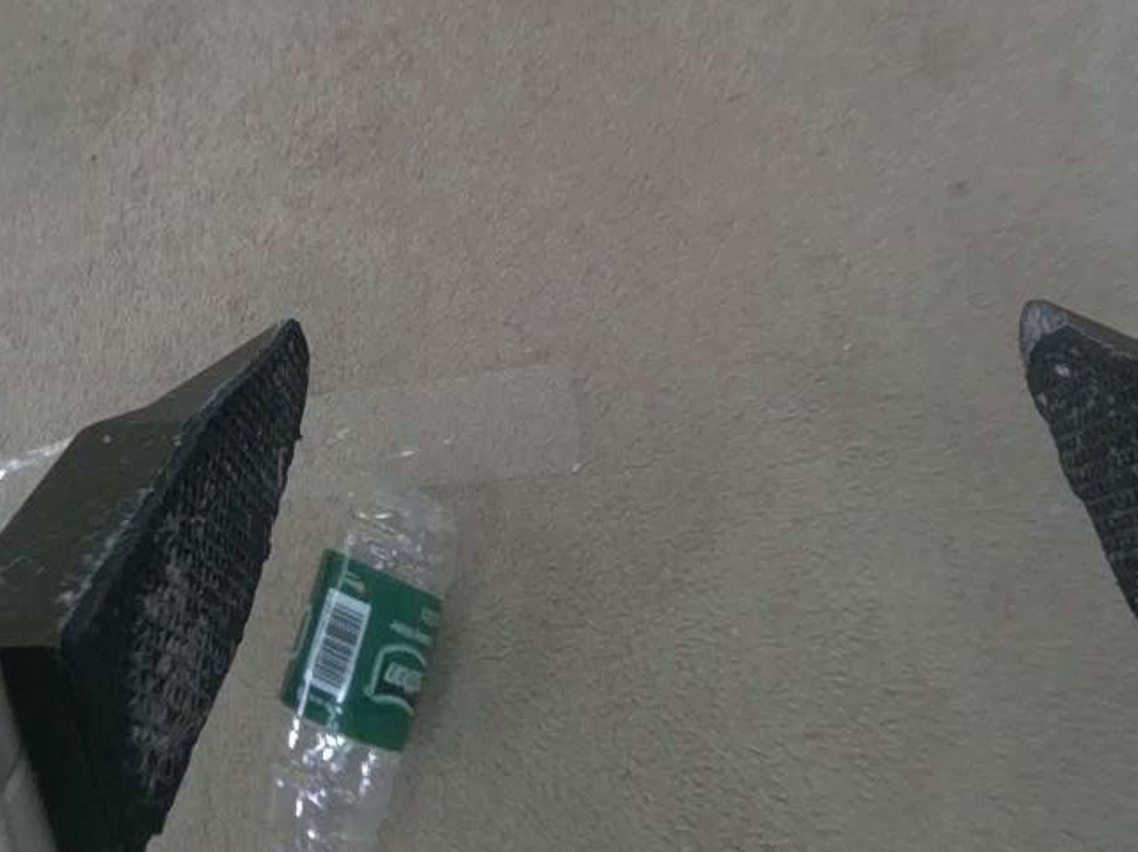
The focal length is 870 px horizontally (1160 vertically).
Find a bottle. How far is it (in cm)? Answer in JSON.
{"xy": [359, 677], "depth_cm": 36.7}
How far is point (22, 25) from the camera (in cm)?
65.7
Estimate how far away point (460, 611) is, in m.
0.399
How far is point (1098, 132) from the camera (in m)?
0.408
